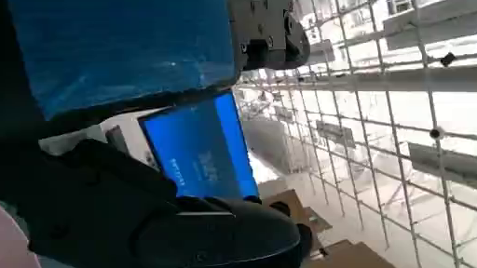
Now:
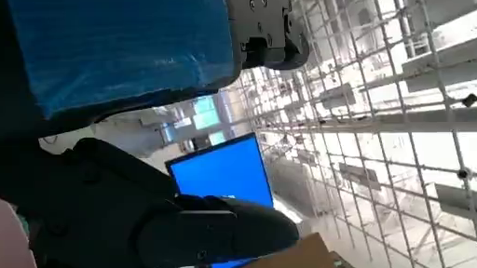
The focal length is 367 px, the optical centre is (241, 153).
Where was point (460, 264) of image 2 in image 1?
[427, 219]
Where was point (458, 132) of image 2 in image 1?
[434, 92]
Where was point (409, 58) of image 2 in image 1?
[390, 14]
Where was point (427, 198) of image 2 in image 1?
[399, 156]
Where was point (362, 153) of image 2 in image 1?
[339, 111]
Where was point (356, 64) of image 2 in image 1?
[337, 20]
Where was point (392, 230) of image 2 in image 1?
[365, 186]
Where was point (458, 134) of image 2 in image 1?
[434, 94]
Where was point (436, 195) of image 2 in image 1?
[408, 154]
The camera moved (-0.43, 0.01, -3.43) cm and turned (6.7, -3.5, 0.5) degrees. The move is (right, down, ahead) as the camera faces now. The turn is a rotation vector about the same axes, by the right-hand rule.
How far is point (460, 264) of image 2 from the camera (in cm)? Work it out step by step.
Match in image 1: (427, 219)
Lens distortion: small
Without the rotation = (427, 219) rotated by (-6.7, 3.5, -0.5) degrees = (463, 266)
Disparity in x = 463 - 460 = 3 px, too small to triangulate
Depth ~ 364.9 cm
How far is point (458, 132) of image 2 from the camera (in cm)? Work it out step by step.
Match in image 1: (434, 92)
Lens distortion: small
Without the rotation = (434, 92) rotated by (-6.7, 3.5, -0.5) degrees = (460, 132)
Disparity in x = 460 - 458 = 2 px, too small to triangulate
Depth ~ 318.4 cm
